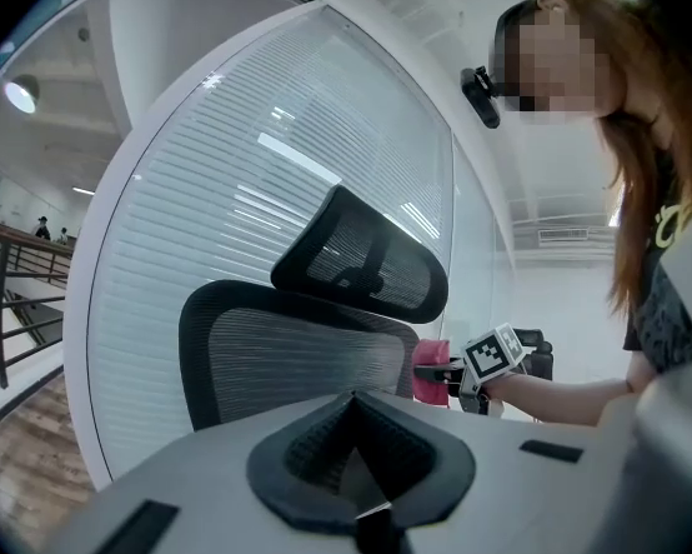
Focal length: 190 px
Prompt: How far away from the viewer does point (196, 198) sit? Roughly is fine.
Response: ~11 in

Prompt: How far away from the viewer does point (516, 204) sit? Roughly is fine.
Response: ~98 in

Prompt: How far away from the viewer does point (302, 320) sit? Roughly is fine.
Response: ~12 in

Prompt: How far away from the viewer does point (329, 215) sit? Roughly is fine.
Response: ~8 in

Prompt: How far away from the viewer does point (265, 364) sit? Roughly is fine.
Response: ~10 in

